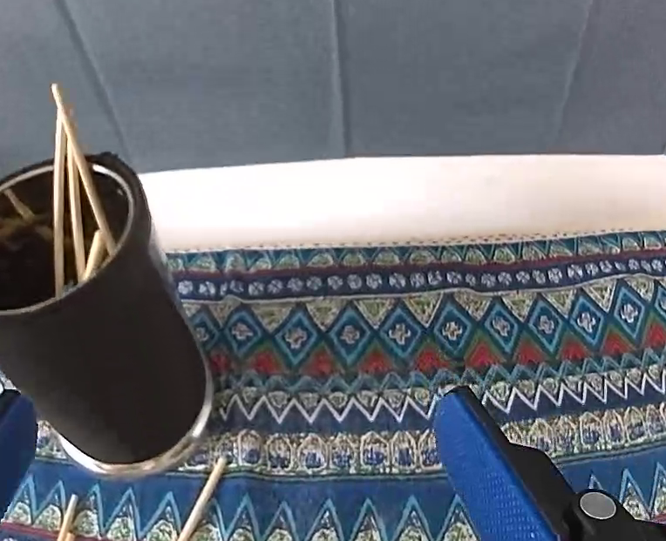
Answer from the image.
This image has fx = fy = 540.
Q: What's the depth to the patterned blue cloth at (492, 368)? Roughly is fine.
A: The depth is 347 millimetres.
Q: Which of these is closer to the viewer: point (408, 215) or the black cup at (91, 333)?
A: The nearer one is the black cup at (91, 333).
Q: Depth comparison between point (560, 539) and point (490, 187): which is farther?
A: Point (490, 187) is further.
Q: Camera distance of point (208, 58)? Roughly is fine.
A: Maybe 388 millimetres.
Q: Depth of point (193, 217) from the viewer? Roughly is fine.
A: Maybe 452 millimetres.
Q: What's the camera's distance to point (328, 70)? Roughly is fine.
A: It's about 403 millimetres away.
Q: Work out how far point (478, 210) is from the camera's viewpoint. Roughly is fine.
A: 450 millimetres.
